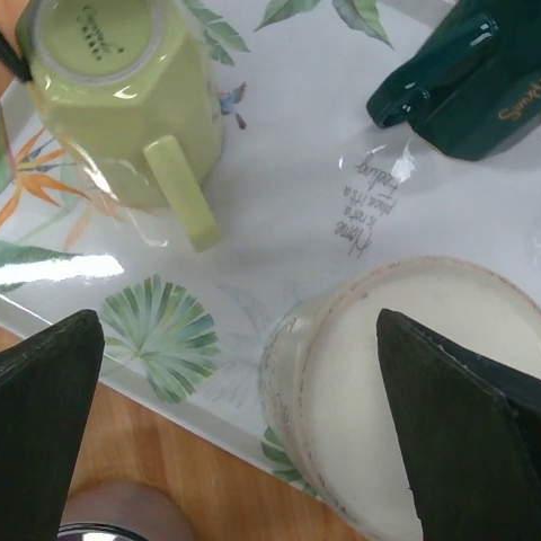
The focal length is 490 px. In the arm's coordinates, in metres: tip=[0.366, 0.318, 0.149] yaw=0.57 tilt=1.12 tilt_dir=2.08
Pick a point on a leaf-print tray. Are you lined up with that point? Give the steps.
Leaf-print tray: at (338, 197)
Spot straight below the gripper: (205, 351)
Error right in the image ≈ 0.078 m
Error up in the image ≈ 0.092 m
Image right, in the arm's axes = (cos(yaw), sin(yaw)) = (cos(0.57), sin(0.57)) = (0.842, 0.540)
Image up, in the arm's axes = (-sin(yaw), cos(yaw)) = (-0.540, 0.842)
Move = error right × image right + error up × image up = 0.078 × (0.842, 0.540) + 0.092 × (-0.540, 0.842) = (0.016, 0.120) m
New position = tip + move = (0.366, 0.318) + (0.016, 0.120) = (0.382, 0.438) m
Distance to move = √(0.016² + 0.120²) = 0.121 m
Lined up (within 0.02 m)? 0.121 ≥ 0.02, so no
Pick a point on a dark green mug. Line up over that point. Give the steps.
Dark green mug: at (502, 64)
Spot straight below the gripper: (205, 351)
Error right in the image ≈ 0.136 m
Error up in the image ≈ 0.130 m
Image right, in the arm's axes = (cos(yaw), sin(yaw)) = (cos(0.57), sin(0.57)) = (0.842, 0.540)
Image up, in the arm's axes = (-sin(yaw), cos(yaw)) = (-0.540, 0.842)
Move = error right × image right + error up × image up = 0.136 × (0.842, 0.540) + 0.130 × (-0.540, 0.842) = (0.044, 0.183) m
New position = tip + move = (0.366, 0.318) + (0.044, 0.183) = (0.410, 0.501) m
Distance to move = √(0.044² + 0.183²) = 0.188 m
Already lined up (within 0.02 m)? 0.188 ≥ 0.02, so no
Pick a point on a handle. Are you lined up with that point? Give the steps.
Handle: at (162, 152)
Spot straight below the gripper: (205, 351)
Error right in the image ≈ -0.022 m
Error up in the image ≈ 0.075 m
Image right, in the arm's axes = (cos(yaw), sin(yaw)) = (cos(0.57), sin(0.57)) = (0.842, 0.540)
Image up, in the arm's axes = (-sin(yaw), cos(yaw)) = (-0.540, 0.842)
Move = error right × image right + error up × image up = -0.022 × (0.842, 0.540) + 0.075 × (-0.540, 0.842) = (-0.059, 0.051) m
New position = tip + move = (0.366, 0.318) + (-0.059, 0.051) = (0.307, 0.369) m
Distance to move = √((-0.059)² + 0.051²) = 0.078 m
Lined up (within 0.02 m)? 0.078 ≥ 0.02, so no
